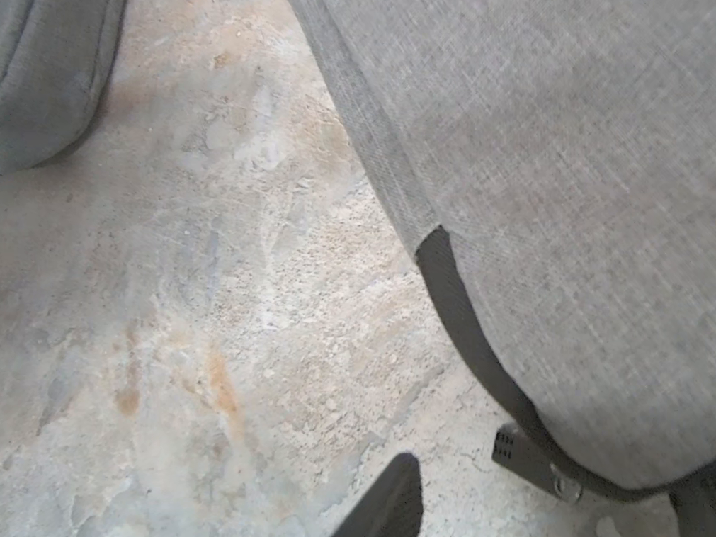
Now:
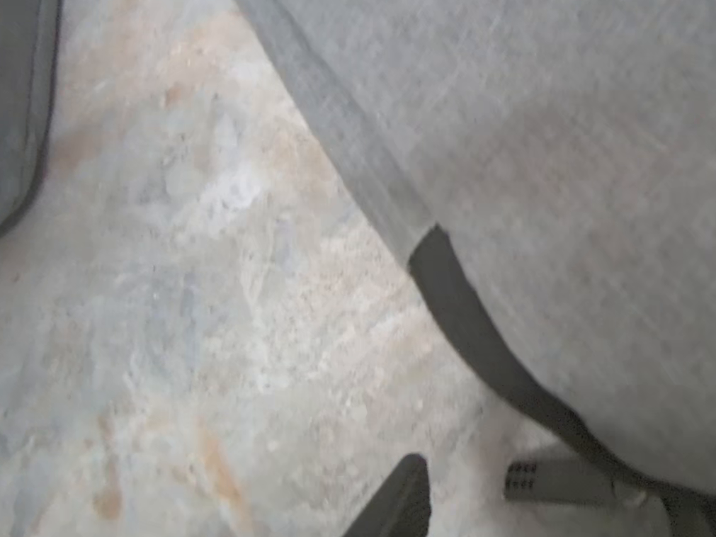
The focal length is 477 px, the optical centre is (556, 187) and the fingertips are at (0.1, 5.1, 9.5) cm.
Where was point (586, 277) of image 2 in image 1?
[547, 284]
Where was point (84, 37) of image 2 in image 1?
out of view
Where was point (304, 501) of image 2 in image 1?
[288, 422]
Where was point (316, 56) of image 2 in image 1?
[355, 66]
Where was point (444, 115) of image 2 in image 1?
[455, 135]
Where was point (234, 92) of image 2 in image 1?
[275, 67]
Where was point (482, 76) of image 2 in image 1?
[490, 108]
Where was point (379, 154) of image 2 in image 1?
[399, 159]
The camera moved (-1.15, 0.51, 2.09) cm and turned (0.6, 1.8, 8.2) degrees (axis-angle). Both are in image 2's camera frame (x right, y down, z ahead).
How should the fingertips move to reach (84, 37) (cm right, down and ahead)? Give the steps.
In image 1: out of view, so can't triangulate
Estimated depth ≈ 20.5 cm
Right of the camera ≈ -20.3 cm
Down from the camera ≈ -6.0 cm
Offset = (right, down, depth) − fingertips = (-20.3, -6.0, 20.5) − (0.1, 5.1, 9.5) = (-20.4, -11.1, 11.0) cm
Between the fingers? no
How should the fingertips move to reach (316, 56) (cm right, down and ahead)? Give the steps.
In image 1: (355, 66)
Lens distortion: small, but non-square pixels can throw off triangulation
Estimated depth ≈ 12.6 cm
Right of the camera ≈ -6.3 cm
Down from the camera ≈ -3.2 cm
Offset = (right, down, depth) − fingertips = (-6.3, -3.2, 12.6) − (0.1, 5.1, 9.5) = (-6.4, -8.3, 3.1) cm
Between the fingers? no
